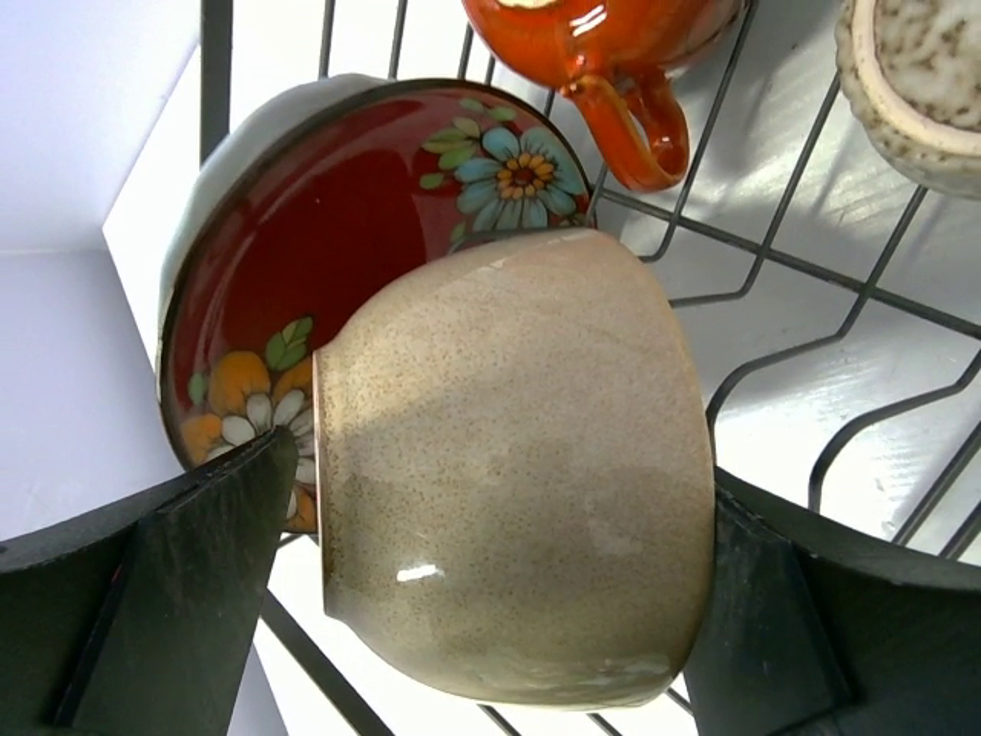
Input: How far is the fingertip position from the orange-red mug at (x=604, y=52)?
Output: The distance from the fingertips to the orange-red mug at (x=604, y=52) is 0.103m.
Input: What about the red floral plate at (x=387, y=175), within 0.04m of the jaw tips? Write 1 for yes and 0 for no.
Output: 0
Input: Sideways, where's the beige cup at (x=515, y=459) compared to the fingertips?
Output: The off-center distance of the beige cup at (x=515, y=459) from the gripper centerline is 0.011m right.
